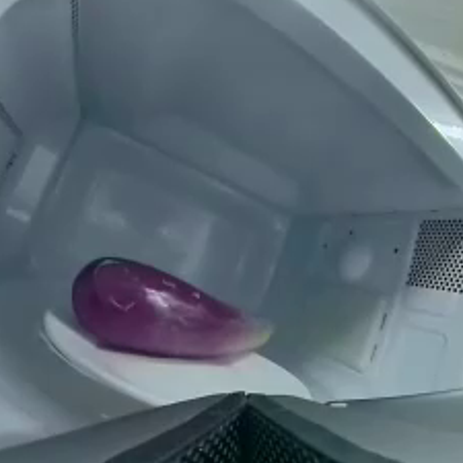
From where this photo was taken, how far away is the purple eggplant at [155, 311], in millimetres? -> The purple eggplant at [155, 311] sits about 144 mm away.
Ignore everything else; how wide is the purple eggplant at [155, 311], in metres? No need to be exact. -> That'd be about 0.04 m.
